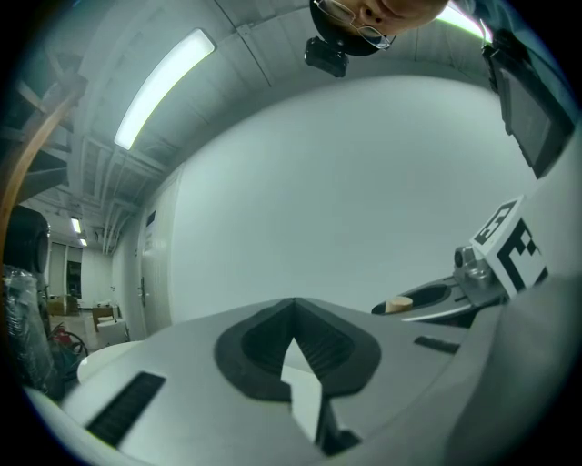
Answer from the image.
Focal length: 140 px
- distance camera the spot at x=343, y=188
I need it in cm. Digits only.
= 35.5
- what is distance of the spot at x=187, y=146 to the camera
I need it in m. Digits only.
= 0.790
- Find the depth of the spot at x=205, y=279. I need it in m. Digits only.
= 0.468
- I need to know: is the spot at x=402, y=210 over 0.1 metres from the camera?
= yes
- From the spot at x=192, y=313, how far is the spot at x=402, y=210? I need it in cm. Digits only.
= 83.8
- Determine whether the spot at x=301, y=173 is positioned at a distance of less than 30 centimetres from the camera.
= no
